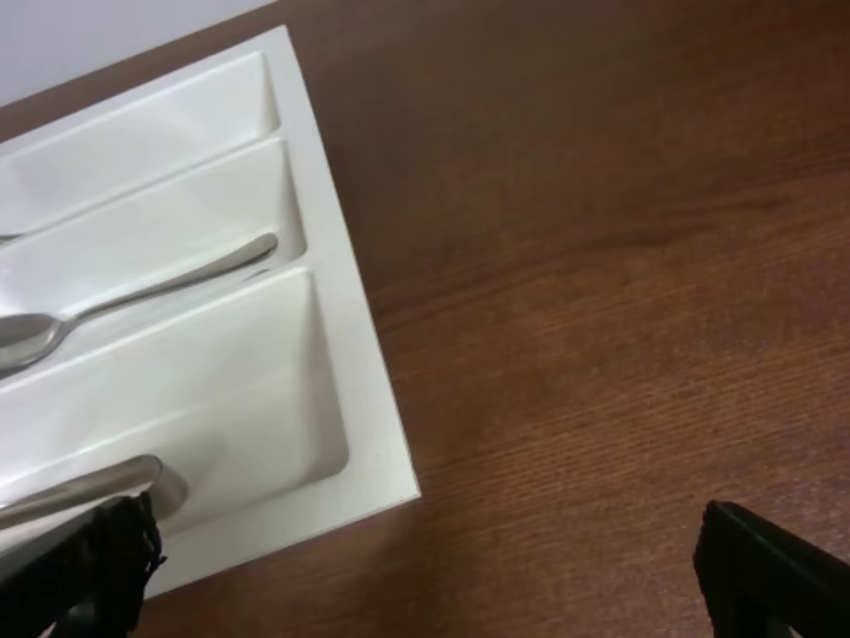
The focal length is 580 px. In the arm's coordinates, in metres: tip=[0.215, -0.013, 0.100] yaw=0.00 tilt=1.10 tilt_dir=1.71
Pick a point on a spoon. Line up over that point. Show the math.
Spoon: at (7, 342)
Where the gripper would land: (506, 636)
Offset right in the picture: about -0.256 m
Offset up in the picture: about 0.144 m
Picture right, in the arm's axes = (cos(yaw), sin(yaw)) = (cos(0.00), sin(0.00)) = (1.000, 0.000)
Picture up, in the arm's axes = (-sin(yaw), cos(yaw)) = (0.000, 1.000)
Move = offset right * picture right + offset up * picture up = -0.256 * (1.000, 0.000) + 0.144 * (0.000, 1.000) = (-0.256, 0.144) m
Goal = tip + move = (0.215, -0.013) + (-0.256, 0.144) = (-0.041, 0.131) m
Distance to move = sqrt((-0.256)^2 + 0.144^2) = 0.294 m
Lined up to begin with (within 0.02 m)? 0.294 >= 0.02, so no
